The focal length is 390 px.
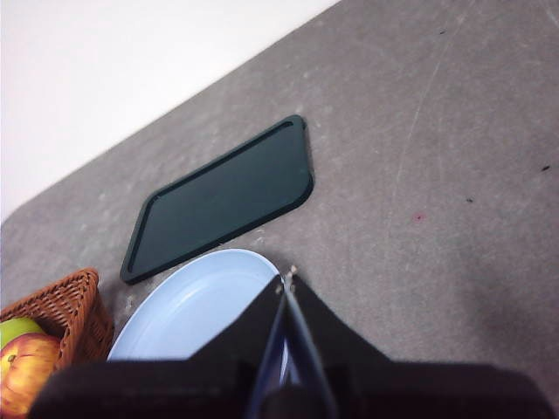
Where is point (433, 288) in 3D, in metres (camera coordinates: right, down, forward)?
(0.098, 0.054, 0.264)

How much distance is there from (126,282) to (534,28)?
1.651 ft

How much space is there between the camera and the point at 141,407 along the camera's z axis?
0.174ft

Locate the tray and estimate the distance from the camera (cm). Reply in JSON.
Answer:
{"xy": [223, 199], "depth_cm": 47.0}

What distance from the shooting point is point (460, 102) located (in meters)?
0.358

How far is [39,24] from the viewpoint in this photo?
68.4 cm

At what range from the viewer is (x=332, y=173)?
1.301ft

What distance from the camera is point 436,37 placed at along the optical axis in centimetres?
44.5

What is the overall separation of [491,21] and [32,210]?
930mm

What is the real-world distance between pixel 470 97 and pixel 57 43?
0.702 metres

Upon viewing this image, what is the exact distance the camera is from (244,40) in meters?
0.715

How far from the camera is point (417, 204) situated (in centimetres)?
31.5

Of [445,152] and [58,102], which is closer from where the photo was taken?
[445,152]

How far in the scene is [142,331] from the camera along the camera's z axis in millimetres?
378

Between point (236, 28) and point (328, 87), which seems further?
point (236, 28)

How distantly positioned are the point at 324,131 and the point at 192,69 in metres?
0.410

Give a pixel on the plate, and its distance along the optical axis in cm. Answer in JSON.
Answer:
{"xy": [193, 309], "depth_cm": 37.9}

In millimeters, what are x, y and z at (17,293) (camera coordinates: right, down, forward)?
(-434, 138, 638)

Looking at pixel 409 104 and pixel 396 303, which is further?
pixel 409 104
